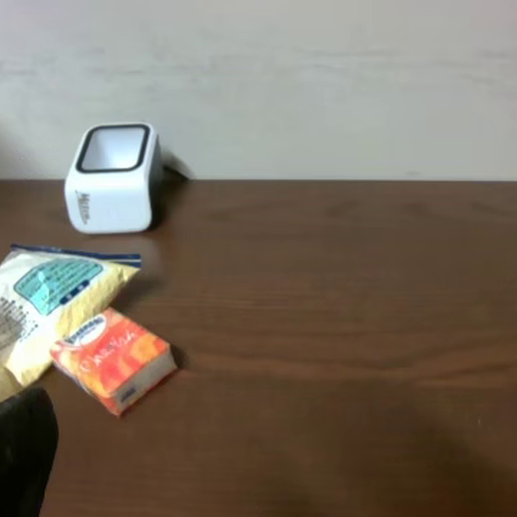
Operator: After a quarter turn to the right, which edge would the scanner be closer to, the top or bottom?
Robot: Top.
Operator: Placing a thin print of this photo face up on a lightbox and looking down, which side would the scanner appear on: right or left?
Robot: Left.
Operator: Which half of the photo could you skip when looking for the orange box at (114, 358), left or right?
Robot: Right.
